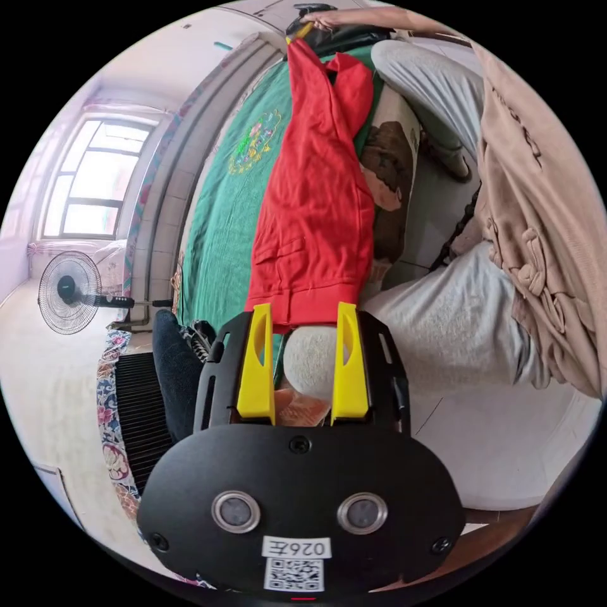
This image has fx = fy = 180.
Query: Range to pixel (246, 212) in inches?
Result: 21.0
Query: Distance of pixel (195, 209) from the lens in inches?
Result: 33.7
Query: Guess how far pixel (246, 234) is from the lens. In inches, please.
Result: 20.9
